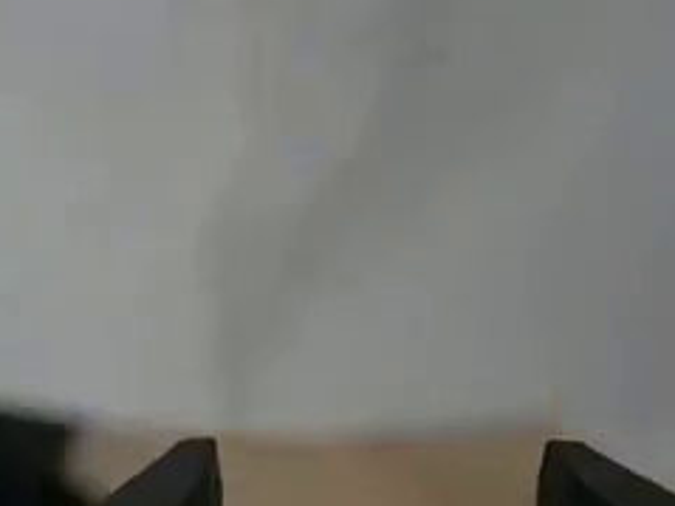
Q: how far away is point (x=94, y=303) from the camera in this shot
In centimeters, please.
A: Maybe 17.3 cm.
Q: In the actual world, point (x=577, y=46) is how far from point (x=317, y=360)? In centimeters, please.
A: My estimate is 6.8 cm.
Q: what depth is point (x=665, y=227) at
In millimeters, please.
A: About 125 mm.
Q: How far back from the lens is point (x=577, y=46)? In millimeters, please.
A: Maybe 119 mm.
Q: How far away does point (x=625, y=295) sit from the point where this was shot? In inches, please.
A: It's about 5.2 in away.
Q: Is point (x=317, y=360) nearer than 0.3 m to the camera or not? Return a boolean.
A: true
